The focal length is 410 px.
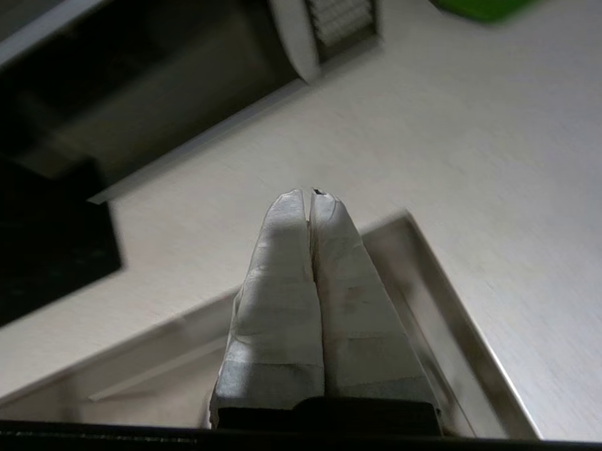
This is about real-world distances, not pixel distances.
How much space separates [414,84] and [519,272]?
26.7 centimetres

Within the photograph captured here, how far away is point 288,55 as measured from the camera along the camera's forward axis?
49.9cm

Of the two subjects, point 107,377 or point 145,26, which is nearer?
point 145,26

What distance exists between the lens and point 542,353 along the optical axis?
1.461 feet

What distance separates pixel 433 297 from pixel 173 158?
0.397 metres

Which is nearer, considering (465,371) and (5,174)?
(465,371)

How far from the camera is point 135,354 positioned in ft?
1.773

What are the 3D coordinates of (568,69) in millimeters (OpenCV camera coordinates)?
(320, -188, 512)

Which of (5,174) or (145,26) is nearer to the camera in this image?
(145,26)

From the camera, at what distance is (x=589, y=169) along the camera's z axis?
481 millimetres

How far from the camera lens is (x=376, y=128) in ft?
1.777

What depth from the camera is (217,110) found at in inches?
21.16

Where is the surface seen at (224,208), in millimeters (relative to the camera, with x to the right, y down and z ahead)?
(-107, -24, 561)

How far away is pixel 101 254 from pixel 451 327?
0.485 meters

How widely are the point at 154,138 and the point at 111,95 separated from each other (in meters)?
0.095

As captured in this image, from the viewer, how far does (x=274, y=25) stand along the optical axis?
462mm

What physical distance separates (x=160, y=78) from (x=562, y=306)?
50.8cm

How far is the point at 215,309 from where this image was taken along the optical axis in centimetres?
52.6

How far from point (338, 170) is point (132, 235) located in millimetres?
315

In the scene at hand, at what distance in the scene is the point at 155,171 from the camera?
585mm

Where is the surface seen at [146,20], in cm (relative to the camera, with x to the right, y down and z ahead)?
(-15.3, -20.2, 38.6)
